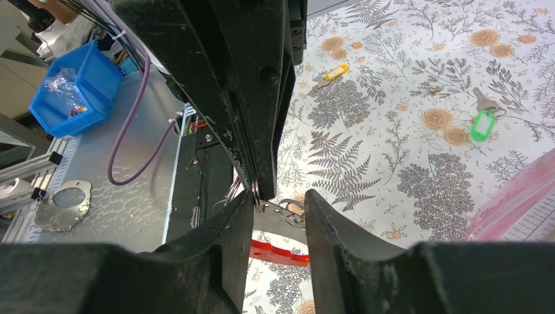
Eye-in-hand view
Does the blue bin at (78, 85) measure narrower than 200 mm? nope
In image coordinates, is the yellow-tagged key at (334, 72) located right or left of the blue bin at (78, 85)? right
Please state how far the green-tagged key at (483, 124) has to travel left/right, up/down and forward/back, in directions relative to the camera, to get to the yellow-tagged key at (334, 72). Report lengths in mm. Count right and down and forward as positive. -174, -120, +159
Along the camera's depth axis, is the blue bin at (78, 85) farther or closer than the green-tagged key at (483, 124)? farther
